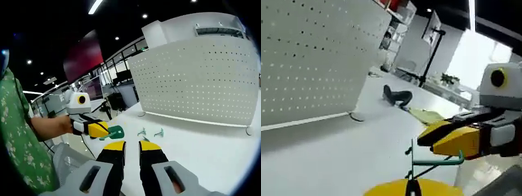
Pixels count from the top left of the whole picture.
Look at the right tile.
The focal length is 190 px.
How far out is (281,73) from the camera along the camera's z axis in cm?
35.5

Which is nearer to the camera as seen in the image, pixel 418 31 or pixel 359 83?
pixel 359 83

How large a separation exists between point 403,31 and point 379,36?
15.374 feet

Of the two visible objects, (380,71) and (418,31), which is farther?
(418,31)

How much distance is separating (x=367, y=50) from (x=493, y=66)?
0.436 meters

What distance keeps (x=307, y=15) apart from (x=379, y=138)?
0.409 m

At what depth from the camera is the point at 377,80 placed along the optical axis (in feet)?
4.855

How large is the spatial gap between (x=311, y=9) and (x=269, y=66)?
144mm

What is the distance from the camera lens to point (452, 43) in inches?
217.16

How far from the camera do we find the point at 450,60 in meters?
5.520

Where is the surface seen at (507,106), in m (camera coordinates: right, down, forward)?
(0.156, 0.014, 0.223)

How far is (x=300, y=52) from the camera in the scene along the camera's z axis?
0.376 meters

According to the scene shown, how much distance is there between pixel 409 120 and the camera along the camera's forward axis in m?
0.877

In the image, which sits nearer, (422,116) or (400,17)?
(422,116)

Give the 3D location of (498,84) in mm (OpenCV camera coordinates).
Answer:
(143, -17, 225)

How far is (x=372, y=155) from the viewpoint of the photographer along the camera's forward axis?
47.8 cm

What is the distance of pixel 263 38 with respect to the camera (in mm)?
282
